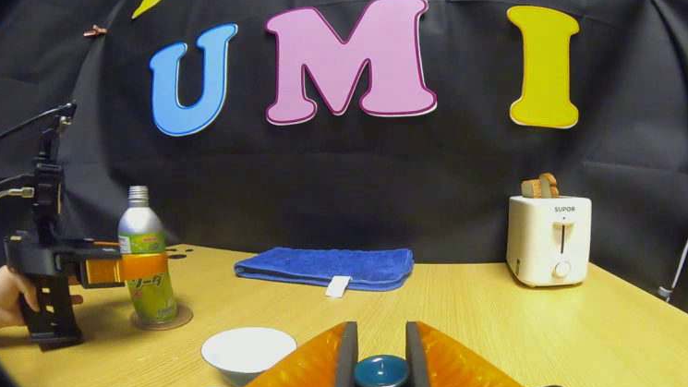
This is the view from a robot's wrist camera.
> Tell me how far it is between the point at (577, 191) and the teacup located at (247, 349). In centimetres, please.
That's roughly 68.2 centimetres.
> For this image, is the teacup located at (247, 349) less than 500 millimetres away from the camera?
yep
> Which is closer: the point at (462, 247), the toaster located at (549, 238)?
the toaster located at (549, 238)
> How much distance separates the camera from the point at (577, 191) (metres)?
The camera is 0.501 metres from the point at (577, 191).
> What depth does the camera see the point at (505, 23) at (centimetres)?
Close to 46.4 centimetres.
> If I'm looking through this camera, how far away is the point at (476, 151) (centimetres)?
About 57.5 centimetres.
